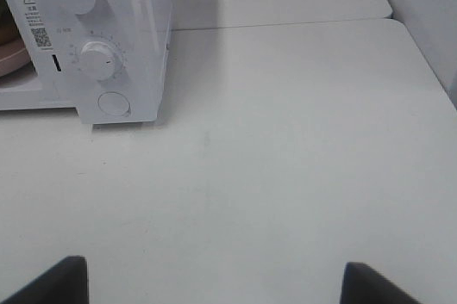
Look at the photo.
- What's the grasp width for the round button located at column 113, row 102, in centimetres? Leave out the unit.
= 3.5
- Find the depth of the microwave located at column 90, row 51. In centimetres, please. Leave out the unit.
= 43.0
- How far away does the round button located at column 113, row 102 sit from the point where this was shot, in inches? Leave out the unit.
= 19.4
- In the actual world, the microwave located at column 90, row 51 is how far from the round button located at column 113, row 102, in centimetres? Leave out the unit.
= 7.6
